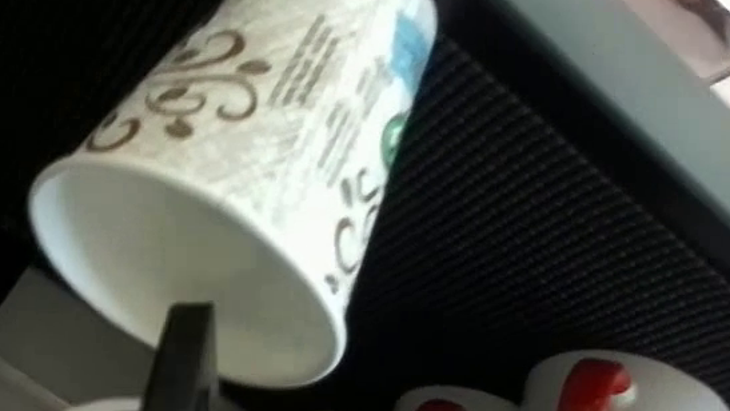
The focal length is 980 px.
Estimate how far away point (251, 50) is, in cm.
24.9
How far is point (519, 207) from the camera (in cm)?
35.0
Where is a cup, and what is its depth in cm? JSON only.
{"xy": [214, 199], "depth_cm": 21.5}
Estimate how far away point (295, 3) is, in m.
0.263
